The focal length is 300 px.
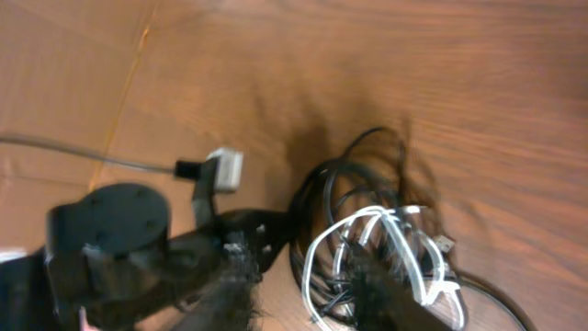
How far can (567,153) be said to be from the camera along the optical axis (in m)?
0.217

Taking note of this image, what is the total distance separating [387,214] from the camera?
28.2cm

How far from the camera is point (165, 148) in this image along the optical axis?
609 mm

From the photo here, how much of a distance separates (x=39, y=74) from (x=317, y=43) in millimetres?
709

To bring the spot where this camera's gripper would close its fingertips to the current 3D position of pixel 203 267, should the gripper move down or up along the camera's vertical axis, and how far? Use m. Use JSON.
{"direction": "down", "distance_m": 0.054}

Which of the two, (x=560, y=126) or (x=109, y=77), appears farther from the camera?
(x=109, y=77)

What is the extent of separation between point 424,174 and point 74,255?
0.900ft

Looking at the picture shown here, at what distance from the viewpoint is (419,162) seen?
0.284 metres

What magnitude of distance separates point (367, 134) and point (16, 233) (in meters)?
0.927

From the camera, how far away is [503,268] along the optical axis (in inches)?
8.95

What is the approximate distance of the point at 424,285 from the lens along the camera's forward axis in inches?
9.93

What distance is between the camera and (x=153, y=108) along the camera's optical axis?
2.257 ft

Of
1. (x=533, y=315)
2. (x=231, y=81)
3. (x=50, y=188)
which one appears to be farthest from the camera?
(x=50, y=188)

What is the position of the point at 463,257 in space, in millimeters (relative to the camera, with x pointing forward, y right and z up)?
(245, 143, -78)

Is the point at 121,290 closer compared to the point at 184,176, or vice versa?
the point at 121,290

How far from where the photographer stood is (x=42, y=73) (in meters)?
0.708

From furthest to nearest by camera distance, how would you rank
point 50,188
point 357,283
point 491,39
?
point 50,188
point 491,39
point 357,283

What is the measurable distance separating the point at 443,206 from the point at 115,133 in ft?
2.755

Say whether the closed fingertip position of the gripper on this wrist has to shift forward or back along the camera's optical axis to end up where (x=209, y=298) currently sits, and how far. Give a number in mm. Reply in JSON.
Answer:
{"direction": "back", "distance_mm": 27}

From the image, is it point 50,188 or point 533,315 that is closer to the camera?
point 533,315

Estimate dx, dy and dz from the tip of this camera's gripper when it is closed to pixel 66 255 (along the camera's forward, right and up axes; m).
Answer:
(0.070, -0.125, -0.016)

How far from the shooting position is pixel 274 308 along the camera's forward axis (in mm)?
359

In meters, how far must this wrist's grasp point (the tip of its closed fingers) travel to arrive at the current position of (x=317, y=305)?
0.257

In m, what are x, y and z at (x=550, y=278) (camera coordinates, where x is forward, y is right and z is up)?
(0.210, 0.184, -0.081)

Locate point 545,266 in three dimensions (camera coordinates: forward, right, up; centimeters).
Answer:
(21.2, 18.3, -7.3)

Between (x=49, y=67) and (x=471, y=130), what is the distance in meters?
0.895

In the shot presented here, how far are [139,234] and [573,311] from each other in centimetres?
29.0
